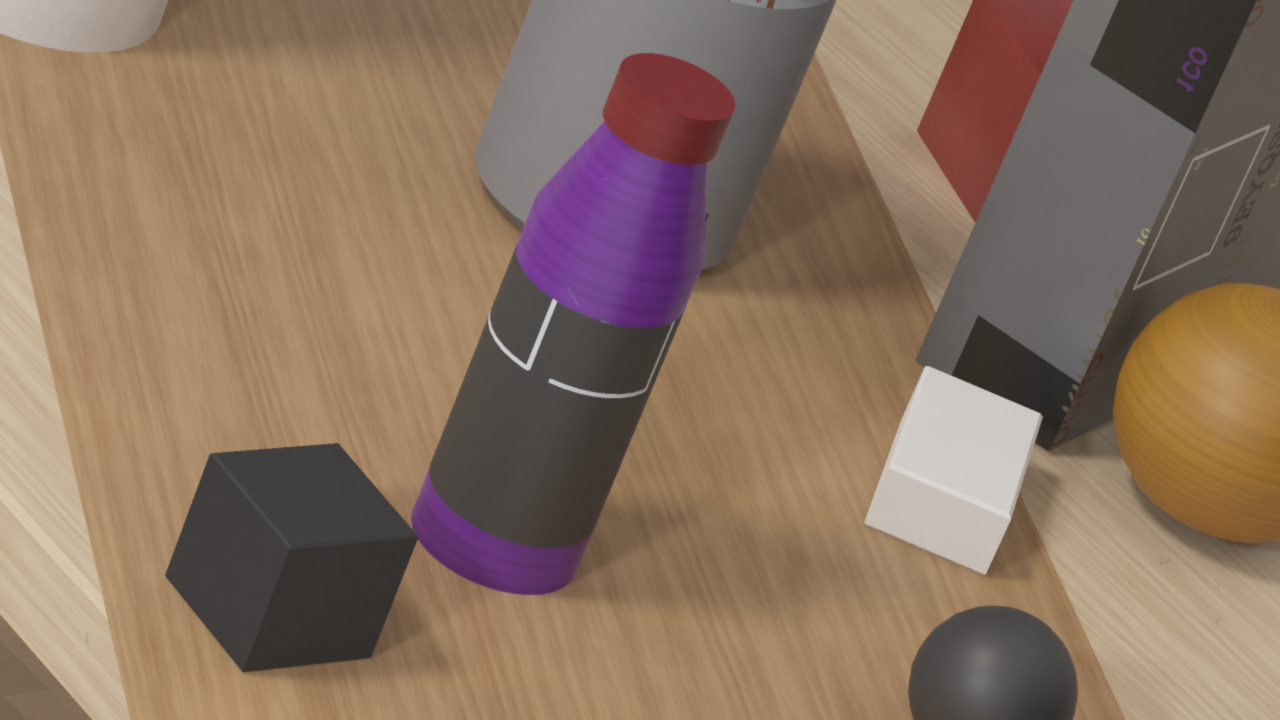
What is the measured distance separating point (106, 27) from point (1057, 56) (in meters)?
0.27

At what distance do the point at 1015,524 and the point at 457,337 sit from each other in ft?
0.53

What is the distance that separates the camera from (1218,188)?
1526 mm

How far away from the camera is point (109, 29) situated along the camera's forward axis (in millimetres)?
1539

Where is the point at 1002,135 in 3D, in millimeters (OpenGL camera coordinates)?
(109, 67, -1634)

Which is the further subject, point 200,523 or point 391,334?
point 391,334

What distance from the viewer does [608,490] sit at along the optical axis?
1.38 metres

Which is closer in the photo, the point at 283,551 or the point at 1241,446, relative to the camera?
the point at 283,551

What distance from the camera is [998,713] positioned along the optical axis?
1356 millimetres

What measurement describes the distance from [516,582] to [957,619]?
112 mm

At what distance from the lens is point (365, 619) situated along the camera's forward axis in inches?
51.98

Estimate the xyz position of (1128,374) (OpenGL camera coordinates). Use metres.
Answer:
(0.136, -0.004, -1.515)

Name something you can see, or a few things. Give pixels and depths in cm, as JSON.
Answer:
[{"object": "cube", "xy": [290, 556], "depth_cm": 129.0}]

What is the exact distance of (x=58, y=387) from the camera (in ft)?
4.55

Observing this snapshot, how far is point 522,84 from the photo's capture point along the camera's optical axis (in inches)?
60.11

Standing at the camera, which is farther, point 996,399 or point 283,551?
point 996,399

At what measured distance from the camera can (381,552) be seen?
130.8cm
